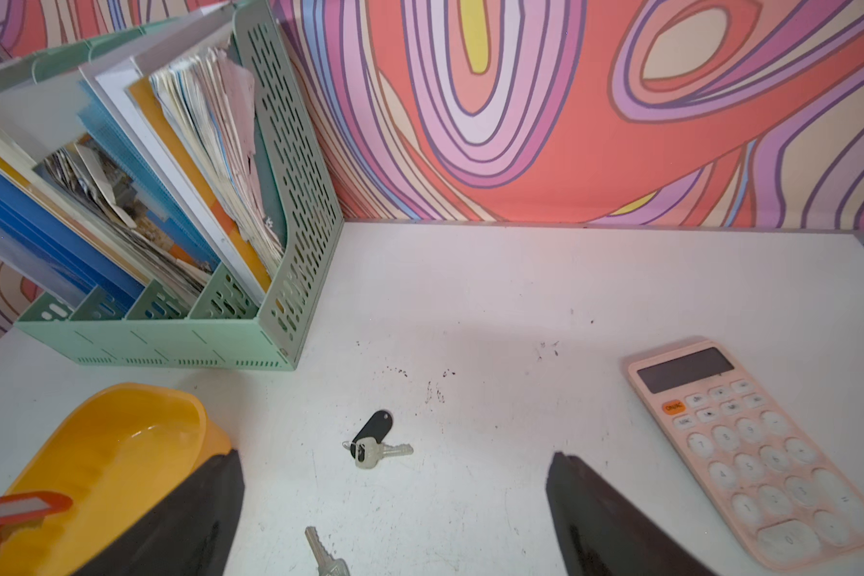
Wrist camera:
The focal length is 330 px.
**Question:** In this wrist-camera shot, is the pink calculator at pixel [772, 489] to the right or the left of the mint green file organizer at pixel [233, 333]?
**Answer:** Right.

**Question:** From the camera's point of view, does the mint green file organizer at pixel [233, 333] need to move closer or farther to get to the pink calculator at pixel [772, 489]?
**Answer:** Closer.

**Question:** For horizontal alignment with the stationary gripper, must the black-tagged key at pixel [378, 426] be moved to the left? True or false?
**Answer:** False.

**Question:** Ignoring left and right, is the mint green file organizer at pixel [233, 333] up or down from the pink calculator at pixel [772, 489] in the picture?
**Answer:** Up.

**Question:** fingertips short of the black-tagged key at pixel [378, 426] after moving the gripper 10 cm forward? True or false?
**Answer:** True.

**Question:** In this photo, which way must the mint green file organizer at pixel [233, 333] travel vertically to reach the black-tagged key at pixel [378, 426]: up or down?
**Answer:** Down.

